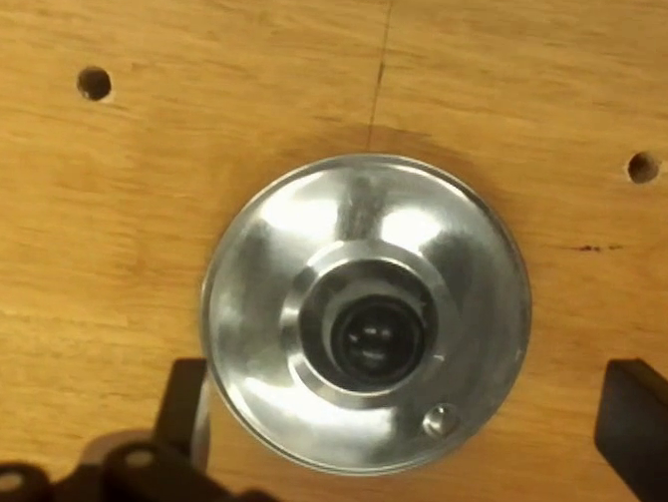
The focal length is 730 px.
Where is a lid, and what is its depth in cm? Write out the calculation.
Position in the image: (366, 301)
Opposite edges: (201, 314), (529, 314)
Size in pixels = 529 - 201 = 328 px
True size ≈ 9.3 cm
Distance from the camera = focal length × true size / size in pixels = 730 × 9.3 / 328 = 20.7 cm
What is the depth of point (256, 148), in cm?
21.1
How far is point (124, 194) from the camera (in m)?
0.214
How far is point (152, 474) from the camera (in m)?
0.111
